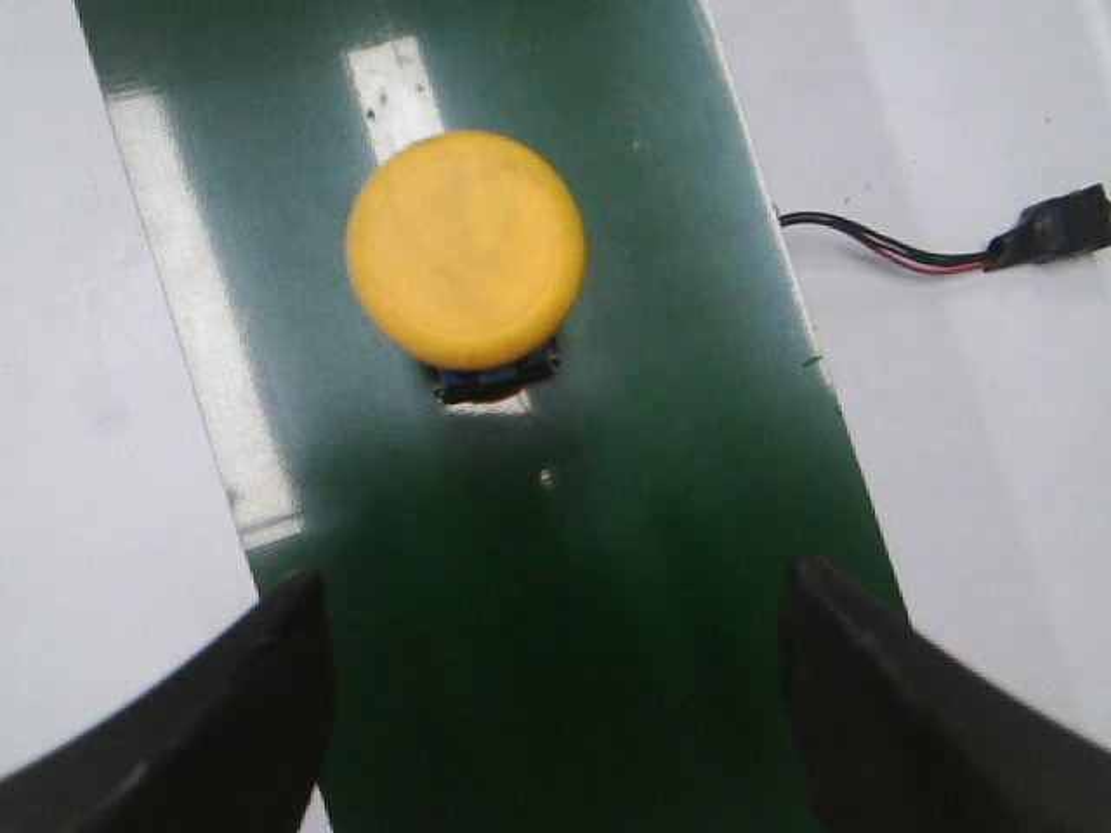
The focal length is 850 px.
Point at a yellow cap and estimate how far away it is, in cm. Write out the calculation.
Pixel: (464, 245)
Opposite edges: (385, 166), (552, 333)
Span in pixels = √((552 − 385)² + (333 − 166)²) = 236 px
Real span ≈ 3.9 cm
Depth = focal length × real span / span in pixels = 850 × 3.9 / 236 = 14.0 cm
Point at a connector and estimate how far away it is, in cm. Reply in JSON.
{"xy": [1064, 224], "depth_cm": 27.8}
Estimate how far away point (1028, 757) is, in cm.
7.0
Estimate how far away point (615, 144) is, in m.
0.21
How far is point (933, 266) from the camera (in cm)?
27.9
